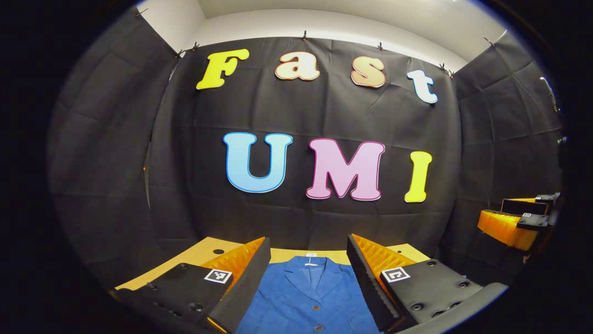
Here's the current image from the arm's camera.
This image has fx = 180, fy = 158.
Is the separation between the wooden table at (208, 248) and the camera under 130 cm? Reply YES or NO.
YES
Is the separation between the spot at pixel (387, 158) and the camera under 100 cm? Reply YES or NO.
YES
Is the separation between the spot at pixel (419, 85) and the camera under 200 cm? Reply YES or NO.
YES
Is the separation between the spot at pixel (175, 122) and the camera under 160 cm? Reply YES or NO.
YES
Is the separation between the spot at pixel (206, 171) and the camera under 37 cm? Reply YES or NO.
NO
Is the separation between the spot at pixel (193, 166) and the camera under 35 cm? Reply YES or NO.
NO
